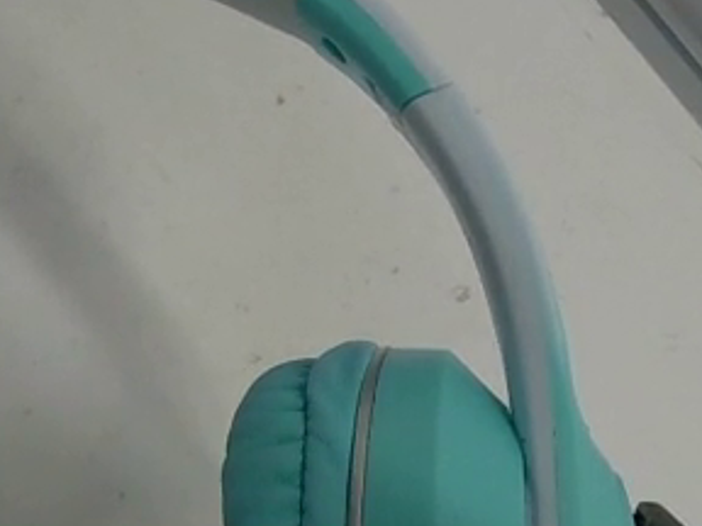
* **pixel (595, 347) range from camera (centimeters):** 36.7
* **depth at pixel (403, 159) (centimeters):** 37.4
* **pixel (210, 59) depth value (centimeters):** 36.4
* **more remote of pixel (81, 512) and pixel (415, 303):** pixel (415, 303)
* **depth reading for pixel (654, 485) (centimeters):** 35.1
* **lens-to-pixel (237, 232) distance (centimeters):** 34.0
